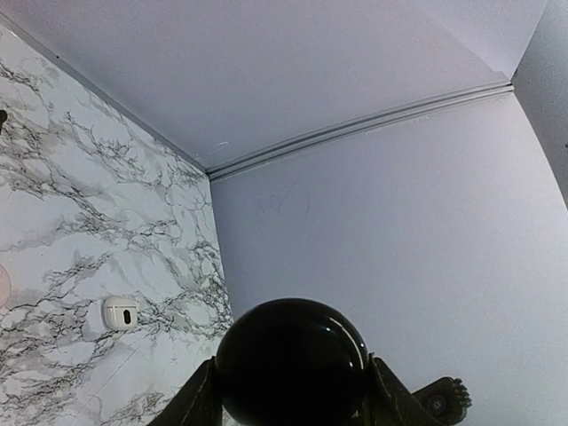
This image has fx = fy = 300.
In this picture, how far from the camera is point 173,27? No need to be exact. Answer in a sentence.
Point 173,27 lies at roughly 0.38 m from the camera.
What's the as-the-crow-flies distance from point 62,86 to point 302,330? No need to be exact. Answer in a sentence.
Measured in 3D, the distance from point 62,86 to point 302,330 is 0.49 m.
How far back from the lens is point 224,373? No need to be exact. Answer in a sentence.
From the lens, point 224,373 is about 0.08 m away.
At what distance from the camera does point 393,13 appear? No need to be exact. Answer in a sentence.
The distance between the lens and point 393,13 is 0.44 m.
